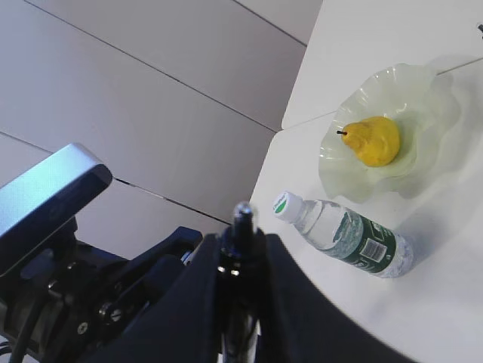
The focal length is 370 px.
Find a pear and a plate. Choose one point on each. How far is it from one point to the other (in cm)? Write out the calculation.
Pear: at (370, 140), depth ≈ 51.9 cm
Plate: at (423, 91), depth ≈ 51.5 cm
Offset in the image plane ≈ 9.7 cm
Depth offset = 51.9 − 51.5 = 0.4 cm
Distance = √(offset in the image plane² + depth offset²) = √(9.7² + 0.4²) = 9.7 cm
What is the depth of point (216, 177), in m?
1.39
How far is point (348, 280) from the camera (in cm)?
52.4
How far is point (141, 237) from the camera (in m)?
1.26
